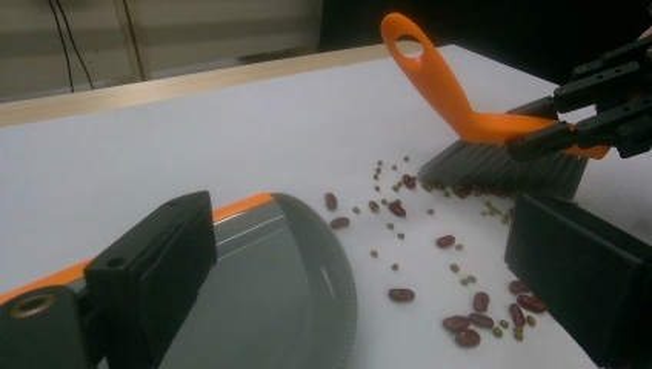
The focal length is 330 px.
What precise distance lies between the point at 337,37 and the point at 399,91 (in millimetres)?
1226

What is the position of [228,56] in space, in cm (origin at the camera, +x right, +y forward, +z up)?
(-44.8, 154.1, 59.4)

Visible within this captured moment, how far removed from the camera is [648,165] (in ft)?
1.219

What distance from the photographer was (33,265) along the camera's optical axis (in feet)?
0.628

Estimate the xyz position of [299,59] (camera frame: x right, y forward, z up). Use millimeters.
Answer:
(-42, 551, 207)

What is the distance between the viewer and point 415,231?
25.0 centimetres

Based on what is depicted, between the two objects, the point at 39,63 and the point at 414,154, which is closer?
the point at 414,154

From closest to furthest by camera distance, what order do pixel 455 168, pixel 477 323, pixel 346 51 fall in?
pixel 477 323, pixel 455 168, pixel 346 51

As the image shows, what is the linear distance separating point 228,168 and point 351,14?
1376 mm

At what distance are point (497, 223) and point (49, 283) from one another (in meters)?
0.302

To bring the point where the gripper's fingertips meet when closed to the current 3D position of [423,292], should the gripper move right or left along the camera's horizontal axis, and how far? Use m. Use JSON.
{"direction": "right", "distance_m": 0.052}

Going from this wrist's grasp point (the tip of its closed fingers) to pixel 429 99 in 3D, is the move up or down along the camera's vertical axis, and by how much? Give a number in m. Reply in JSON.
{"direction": "up", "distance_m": 0.065}

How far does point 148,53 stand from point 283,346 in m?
1.460

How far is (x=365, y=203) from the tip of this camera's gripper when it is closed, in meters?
0.157

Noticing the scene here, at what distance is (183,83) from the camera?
43.2cm

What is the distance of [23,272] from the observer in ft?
0.615

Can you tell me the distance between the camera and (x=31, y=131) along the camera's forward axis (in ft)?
0.939

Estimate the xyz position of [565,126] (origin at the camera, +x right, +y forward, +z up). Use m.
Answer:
(0.164, 0.225, 0.039)

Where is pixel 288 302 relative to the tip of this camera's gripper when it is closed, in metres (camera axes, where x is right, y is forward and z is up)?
(-0.032, 0.080, -0.062)

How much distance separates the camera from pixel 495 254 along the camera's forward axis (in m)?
0.241

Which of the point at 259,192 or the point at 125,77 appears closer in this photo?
the point at 259,192

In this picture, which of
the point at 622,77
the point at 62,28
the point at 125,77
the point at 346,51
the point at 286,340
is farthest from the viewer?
the point at 125,77

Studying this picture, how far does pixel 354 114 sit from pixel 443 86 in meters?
0.167

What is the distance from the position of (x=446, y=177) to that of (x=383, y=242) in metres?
0.100

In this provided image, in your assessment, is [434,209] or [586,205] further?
[586,205]

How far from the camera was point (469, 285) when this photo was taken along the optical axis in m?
0.218

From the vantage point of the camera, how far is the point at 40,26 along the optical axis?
1035mm
